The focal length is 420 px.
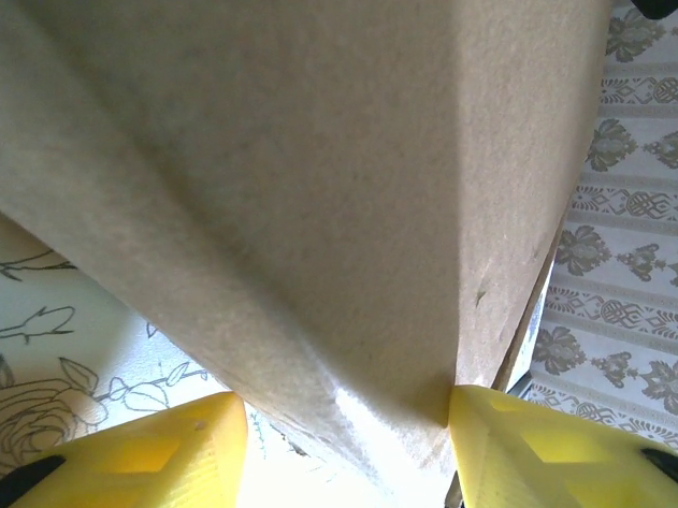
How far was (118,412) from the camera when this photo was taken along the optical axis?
0.275 ft

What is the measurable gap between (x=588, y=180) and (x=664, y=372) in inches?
10.00

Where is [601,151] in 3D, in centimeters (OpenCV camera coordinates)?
(34.5, -13.4, 54.3)

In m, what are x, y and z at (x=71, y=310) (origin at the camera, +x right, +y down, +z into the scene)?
(-0.047, 0.010, 0.073)

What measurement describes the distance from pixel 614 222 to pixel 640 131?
0.386 ft

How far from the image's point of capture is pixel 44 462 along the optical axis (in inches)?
2.49

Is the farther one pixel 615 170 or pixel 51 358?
pixel 615 170

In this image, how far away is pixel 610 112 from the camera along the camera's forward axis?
538 mm

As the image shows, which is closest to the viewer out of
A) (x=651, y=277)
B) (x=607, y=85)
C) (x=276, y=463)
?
(x=276, y=463)

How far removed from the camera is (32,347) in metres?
0.069

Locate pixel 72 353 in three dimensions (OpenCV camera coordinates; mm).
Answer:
(-48, 18, 74)

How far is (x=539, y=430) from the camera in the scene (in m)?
0.070

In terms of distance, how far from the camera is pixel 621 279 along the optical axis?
0.526 meters

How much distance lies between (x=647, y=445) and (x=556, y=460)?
0.014 meters

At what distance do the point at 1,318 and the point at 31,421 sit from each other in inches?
0.78

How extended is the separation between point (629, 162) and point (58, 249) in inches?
24.75

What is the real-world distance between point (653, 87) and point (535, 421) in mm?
614

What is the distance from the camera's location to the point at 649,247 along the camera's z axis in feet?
1.674

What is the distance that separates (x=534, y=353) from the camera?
586 mm

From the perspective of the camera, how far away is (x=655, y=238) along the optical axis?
1.661 feet

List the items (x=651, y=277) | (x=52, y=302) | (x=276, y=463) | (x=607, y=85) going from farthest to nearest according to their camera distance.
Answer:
(x=607, y=85), (x=651, y=277), (x=276, y=463), (x=52, y=302)

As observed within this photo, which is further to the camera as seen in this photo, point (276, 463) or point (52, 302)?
point (276, 463)

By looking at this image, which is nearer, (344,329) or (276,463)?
(344,329)
